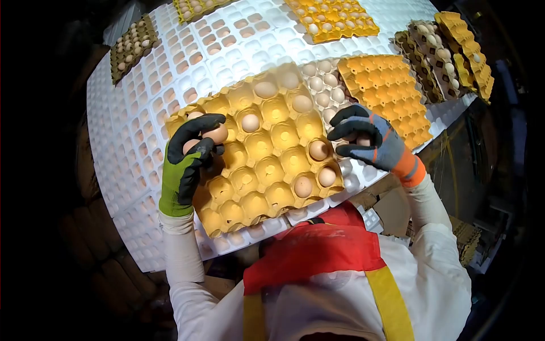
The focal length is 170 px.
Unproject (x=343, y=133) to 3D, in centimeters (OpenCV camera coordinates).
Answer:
(10.1, -4.6, 23.4)

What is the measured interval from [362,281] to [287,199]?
209mm

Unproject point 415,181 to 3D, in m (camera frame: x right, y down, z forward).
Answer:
(0.217, 0.024, 0.201)

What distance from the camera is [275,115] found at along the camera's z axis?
13.30 inches

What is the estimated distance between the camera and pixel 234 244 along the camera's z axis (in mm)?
506

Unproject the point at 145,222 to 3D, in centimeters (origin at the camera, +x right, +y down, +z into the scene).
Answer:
(-49.5, 22.2, 51.1)

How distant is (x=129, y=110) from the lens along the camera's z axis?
48.4 centimetres

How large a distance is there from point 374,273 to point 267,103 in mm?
333

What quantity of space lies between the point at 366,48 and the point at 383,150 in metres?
0.495

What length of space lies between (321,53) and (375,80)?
22.0 centimetres

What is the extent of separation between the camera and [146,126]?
0.499 meters

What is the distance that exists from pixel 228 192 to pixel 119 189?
1.912 ft

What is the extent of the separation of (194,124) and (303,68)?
0.371m

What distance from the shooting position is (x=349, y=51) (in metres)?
0.454

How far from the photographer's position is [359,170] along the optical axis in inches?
18.67

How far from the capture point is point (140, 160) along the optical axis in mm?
494

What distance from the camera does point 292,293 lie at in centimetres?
16.9

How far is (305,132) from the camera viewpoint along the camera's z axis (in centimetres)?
33.7
